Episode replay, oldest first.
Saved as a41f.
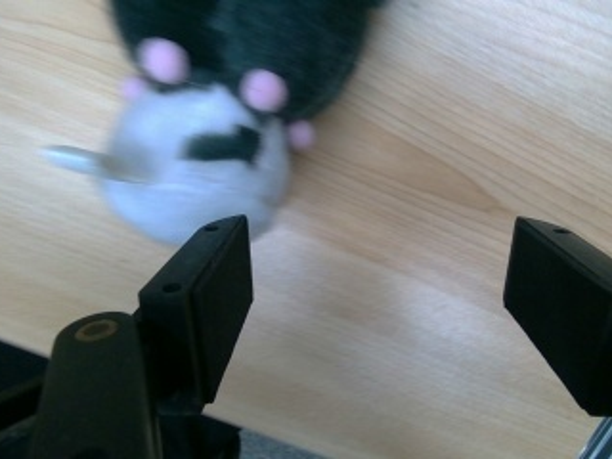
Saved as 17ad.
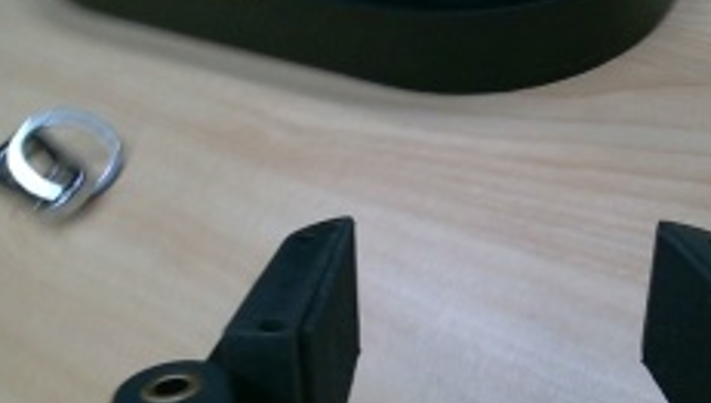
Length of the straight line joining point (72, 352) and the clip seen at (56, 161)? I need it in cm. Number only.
7.4

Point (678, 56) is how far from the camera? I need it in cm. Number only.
20.9

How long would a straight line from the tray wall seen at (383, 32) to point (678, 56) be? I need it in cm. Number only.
9.6

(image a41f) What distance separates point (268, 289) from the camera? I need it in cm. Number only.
17.0

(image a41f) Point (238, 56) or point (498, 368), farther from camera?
point (498, 368)

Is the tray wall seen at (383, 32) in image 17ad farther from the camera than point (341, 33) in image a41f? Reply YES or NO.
YES

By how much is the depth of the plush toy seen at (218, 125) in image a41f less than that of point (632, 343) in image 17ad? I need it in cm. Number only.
3.6

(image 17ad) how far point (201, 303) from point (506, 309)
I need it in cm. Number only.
8.0

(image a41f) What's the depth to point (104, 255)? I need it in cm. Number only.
17.3

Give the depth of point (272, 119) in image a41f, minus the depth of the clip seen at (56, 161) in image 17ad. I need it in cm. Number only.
-11.4

